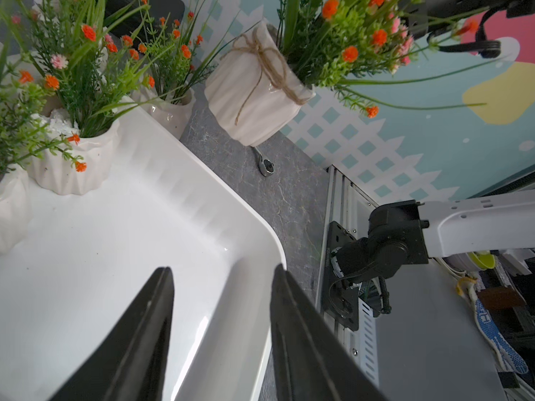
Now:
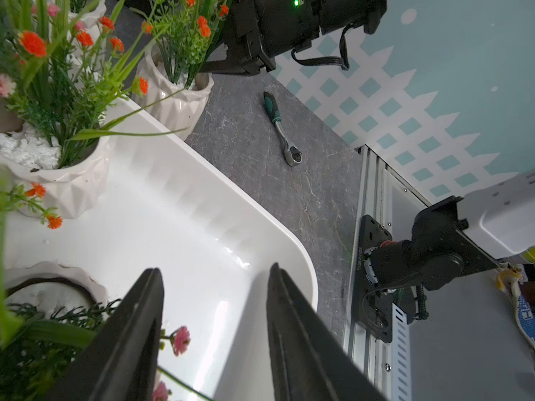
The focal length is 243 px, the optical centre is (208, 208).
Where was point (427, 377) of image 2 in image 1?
[392, 364]
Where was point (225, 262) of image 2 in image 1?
[209, 249]
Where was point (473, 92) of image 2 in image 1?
[413, 120]
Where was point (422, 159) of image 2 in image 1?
[380, 177]
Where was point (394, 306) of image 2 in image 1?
[360, 301]
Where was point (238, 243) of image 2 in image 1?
[220, 232]
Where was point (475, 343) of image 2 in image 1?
[436, 339]
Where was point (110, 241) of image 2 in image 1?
[109, 223]
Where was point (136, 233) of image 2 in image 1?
[131, 218]
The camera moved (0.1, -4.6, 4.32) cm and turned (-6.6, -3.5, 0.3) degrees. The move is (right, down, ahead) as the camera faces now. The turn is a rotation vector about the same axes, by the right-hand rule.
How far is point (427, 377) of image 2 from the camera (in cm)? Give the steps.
Match in image 1: (392, 364)
Lens distortion: small, but non-square pixels can throw off triangulation
Estimated depth ≈ 37.6 cm
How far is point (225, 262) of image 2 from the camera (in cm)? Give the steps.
Match in image 1: (209, 249)
Lens distortion: small
With the camera's turn undone = (209, 249) rotated by (6.6, 3.5, -0.3) degrees = (224, 221)
Disparity in y = 221 − 262 = -41 px
Pixels from centre = 221 − 208 = 13 px
Depth = (focal length × move down − pixels from centre × move ahead) ÷ disparity = (243 × (-4.6) − 13 × 4.32) ÷ (-41) = (-1117.8 − 56.16) ÷ (-41) = -1173.96 ÷ (-41) = 28.6 cm
